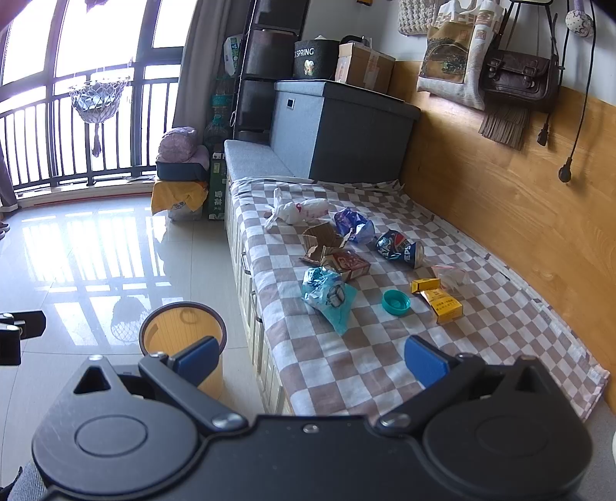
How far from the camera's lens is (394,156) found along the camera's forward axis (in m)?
0.944

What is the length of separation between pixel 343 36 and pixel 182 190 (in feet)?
4.164

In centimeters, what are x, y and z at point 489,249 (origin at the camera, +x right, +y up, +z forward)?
(47.8, 4.7, 68.7)

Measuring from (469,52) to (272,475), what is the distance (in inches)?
33.14

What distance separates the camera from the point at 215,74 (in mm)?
1554

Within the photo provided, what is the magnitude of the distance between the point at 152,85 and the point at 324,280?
213.3cm

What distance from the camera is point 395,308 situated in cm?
47.3

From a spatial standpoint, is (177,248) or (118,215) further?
(118,215)

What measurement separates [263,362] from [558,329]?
726 millimetres

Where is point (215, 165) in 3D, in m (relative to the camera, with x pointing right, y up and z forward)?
(-0.594, 0.598, 1.546)

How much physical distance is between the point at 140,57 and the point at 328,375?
92.16 inches

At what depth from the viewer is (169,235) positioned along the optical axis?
1.529 metres

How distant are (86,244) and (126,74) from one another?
50.71 inches

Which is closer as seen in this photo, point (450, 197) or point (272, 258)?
point (272, 258)

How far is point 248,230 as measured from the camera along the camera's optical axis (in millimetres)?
608

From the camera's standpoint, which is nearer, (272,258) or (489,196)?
(272,258)

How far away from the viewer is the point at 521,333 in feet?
1.543

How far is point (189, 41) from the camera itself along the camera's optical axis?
135.1 centimetres

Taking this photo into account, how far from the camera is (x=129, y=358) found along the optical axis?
2.727 ft

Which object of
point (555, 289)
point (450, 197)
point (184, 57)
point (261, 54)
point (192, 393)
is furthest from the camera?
point (184, 57)

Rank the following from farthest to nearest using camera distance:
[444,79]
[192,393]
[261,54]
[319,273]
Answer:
1. [261,54]
2. [444,79]
3. [319,273]
4. [192,393]

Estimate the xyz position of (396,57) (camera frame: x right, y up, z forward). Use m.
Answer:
(0.346, 0.895, 0.949)

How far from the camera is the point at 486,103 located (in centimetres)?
57.6
